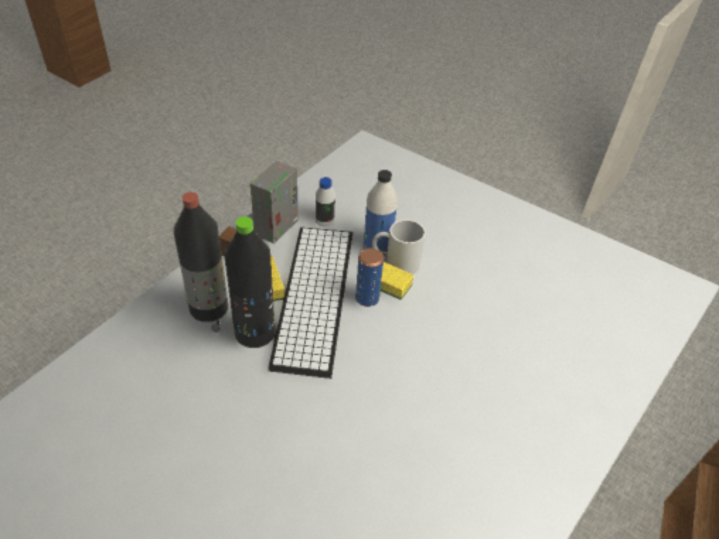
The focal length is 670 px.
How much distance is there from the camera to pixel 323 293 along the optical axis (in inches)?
58.31

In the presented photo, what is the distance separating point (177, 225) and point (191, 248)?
51 millimetres

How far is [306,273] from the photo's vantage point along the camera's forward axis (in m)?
1.52

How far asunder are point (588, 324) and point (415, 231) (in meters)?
0.42

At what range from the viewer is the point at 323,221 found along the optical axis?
64.82 inches

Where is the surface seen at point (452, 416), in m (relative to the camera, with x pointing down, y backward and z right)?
(0.282, -1.291, 0.175)

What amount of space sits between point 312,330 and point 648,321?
2.346 feet

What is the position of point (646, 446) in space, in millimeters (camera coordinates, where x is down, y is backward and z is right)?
(541, -2122, 866)

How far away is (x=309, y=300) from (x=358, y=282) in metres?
0.12

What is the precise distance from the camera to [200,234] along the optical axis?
1256 mm

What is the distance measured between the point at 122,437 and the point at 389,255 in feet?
2.31

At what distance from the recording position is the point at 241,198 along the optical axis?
2.87 metres

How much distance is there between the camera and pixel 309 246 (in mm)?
1581

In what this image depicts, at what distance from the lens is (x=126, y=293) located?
244.3 cm

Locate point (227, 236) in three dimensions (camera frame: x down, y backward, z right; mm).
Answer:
(-76, -1531, -308)

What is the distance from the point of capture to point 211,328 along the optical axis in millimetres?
1397

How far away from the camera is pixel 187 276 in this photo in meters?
1.33

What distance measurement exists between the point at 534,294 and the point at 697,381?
1101mm
